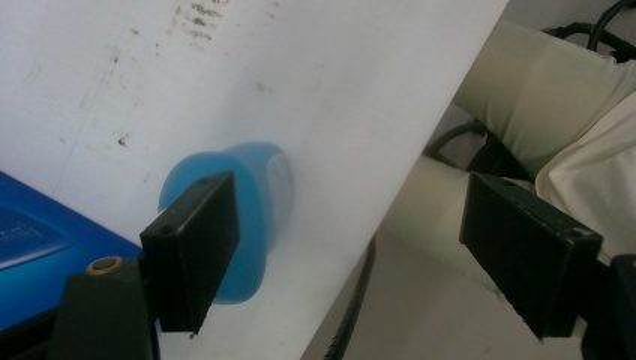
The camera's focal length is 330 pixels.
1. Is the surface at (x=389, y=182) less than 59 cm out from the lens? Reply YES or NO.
YES
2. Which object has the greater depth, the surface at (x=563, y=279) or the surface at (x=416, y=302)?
The surface at (x=416, y=302) is deeper.
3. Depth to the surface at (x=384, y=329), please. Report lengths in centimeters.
Looks like 104.3 cm.
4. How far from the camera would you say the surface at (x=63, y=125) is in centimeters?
30.9 cm from the camera.
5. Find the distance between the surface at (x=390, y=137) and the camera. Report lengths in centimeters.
About 30.8 cm.
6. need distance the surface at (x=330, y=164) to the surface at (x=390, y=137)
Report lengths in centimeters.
roughly 6.2 cm
